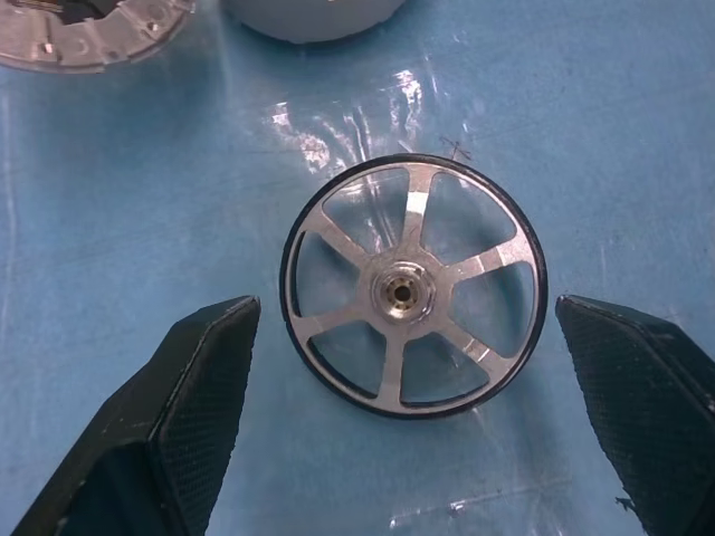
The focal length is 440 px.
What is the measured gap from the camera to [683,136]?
0.16 metres

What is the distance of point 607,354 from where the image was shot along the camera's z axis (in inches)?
3.26

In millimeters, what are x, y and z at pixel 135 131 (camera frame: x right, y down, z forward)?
(-89, -55, 167)

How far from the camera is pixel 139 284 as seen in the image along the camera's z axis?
6.33 inches

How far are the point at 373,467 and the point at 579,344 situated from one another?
8.4 cm

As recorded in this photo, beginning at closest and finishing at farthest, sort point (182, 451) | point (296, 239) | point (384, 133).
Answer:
point (182, 451)
point (296, 239)
point (384, 133)

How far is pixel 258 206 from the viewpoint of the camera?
0.530 ft

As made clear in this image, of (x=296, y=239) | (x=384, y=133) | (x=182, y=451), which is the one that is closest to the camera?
(x=182, y=451)

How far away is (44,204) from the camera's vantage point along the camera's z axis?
0.546 ft

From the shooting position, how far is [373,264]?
5.04 inches

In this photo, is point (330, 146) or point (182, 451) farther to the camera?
point (330, 146)

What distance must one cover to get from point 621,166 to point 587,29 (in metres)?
0.06

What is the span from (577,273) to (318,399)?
9.9cm

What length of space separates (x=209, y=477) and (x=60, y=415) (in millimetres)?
121

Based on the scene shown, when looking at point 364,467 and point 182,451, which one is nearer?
point 182,451

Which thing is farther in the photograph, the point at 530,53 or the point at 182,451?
the point at 530,53

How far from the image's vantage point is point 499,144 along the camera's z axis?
0.16m

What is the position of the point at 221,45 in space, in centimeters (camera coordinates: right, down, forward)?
(-5.7, -9.0, 17.0)

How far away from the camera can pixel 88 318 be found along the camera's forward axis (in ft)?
0.53

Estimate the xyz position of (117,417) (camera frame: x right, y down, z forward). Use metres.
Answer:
(-0.035, 0.020, 0.060)

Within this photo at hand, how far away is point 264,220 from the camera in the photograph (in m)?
0.16

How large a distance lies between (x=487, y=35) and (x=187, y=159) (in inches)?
4.83

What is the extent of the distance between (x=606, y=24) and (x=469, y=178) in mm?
99
